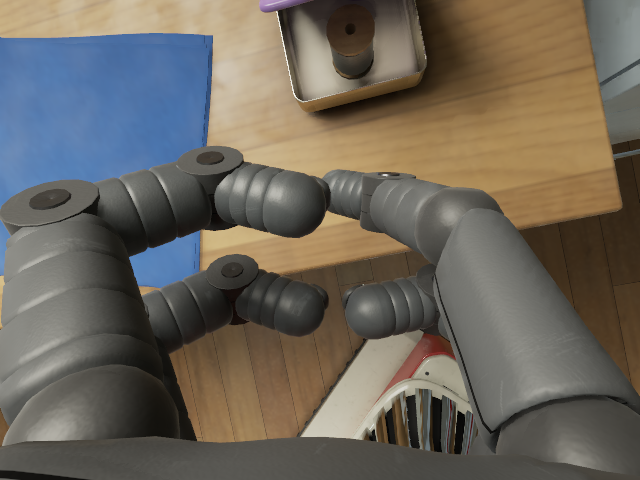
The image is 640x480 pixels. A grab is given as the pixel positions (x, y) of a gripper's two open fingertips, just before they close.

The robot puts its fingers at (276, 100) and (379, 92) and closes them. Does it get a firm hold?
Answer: No

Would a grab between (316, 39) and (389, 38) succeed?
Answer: Yes

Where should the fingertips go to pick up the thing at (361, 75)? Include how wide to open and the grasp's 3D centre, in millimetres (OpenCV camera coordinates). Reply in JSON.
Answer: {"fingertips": [[314, 57], [390, 46]], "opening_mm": 52, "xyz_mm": [22, -130, 261]}

